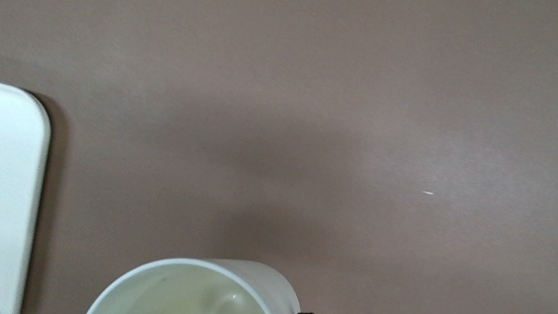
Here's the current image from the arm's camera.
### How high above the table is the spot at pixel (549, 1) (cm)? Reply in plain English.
Its height is 0.0 cm.

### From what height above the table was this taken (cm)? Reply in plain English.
The camera is at 29.2 cm.

